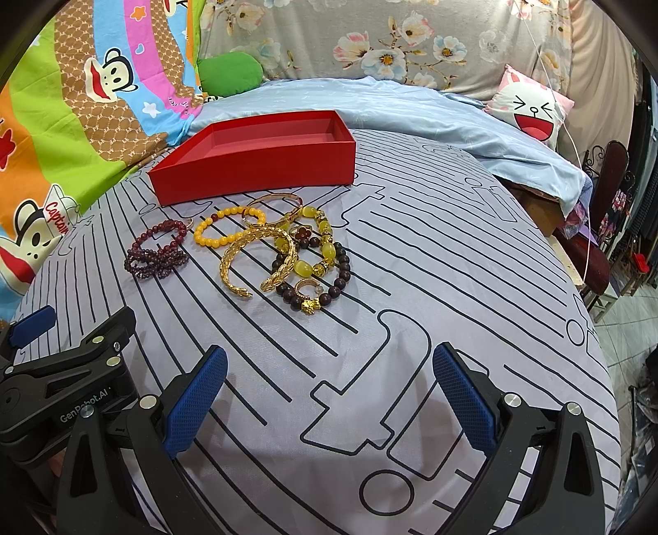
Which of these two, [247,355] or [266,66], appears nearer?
[247,355]

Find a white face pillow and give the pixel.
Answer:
[531,107]

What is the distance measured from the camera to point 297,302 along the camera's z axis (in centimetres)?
15.9

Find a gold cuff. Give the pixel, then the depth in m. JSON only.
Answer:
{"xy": [259, 259], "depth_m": 0.193}

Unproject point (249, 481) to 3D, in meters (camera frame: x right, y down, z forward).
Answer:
(-0.039, 0.098, 0.088)

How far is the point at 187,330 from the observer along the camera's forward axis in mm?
147

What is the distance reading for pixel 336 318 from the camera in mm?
156

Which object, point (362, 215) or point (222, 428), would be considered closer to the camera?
point (222, 428)

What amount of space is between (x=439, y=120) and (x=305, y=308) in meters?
0.581

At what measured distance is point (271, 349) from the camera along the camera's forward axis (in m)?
0.141

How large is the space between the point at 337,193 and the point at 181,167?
17.6 cm

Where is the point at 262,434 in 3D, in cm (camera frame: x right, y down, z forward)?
(-3.4, 7.8, 10.6)

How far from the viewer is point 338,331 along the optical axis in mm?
149

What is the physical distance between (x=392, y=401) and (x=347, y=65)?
4.542ft

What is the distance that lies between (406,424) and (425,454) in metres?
0.020

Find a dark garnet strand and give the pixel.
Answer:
(156, 257)

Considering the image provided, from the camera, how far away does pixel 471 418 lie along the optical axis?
7.0 centimetres

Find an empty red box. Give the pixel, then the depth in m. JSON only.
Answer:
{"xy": [255, 165], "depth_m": 0.240}

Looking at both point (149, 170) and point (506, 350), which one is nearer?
point (506, 350)

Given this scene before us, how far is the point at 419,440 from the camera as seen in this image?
0.102m

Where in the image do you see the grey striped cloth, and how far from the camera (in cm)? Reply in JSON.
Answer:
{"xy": [432, 268], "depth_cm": 18.4}

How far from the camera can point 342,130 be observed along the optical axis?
1.043 ft

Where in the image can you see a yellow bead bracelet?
[228,231]
